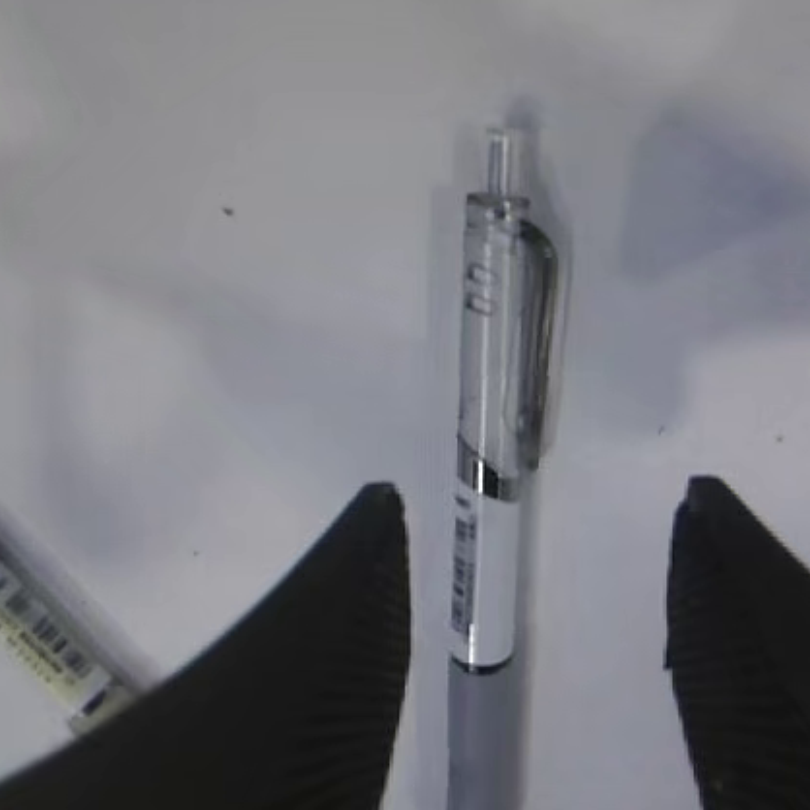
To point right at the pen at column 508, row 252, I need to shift 0.3 cm to the left and 1.6 cm up.
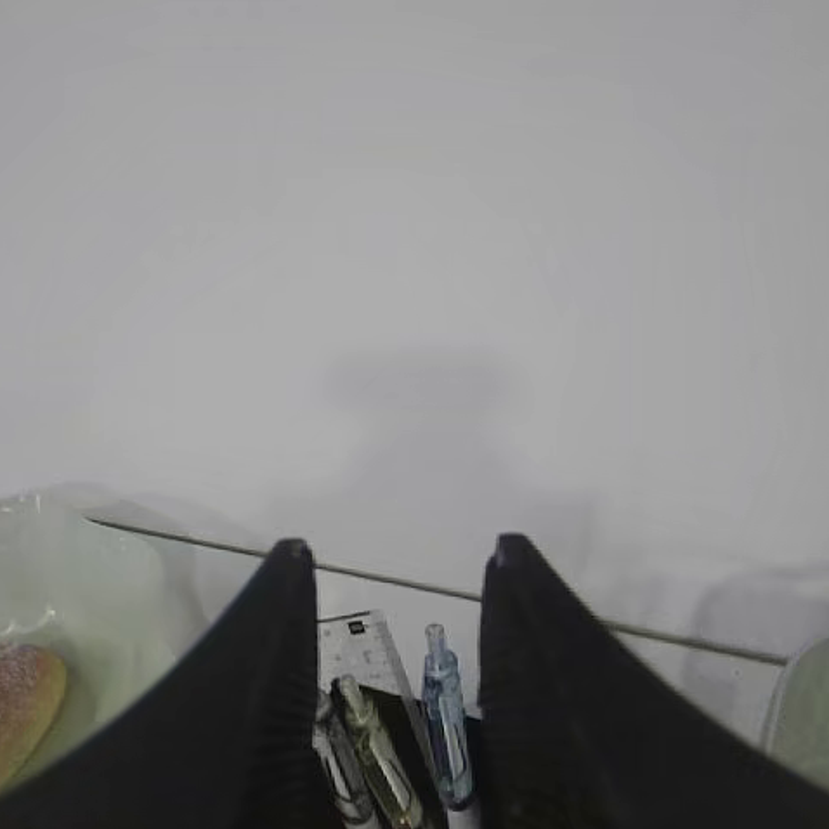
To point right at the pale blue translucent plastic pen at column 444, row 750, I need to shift 2.0 cm to the right and 16.6 cm down.
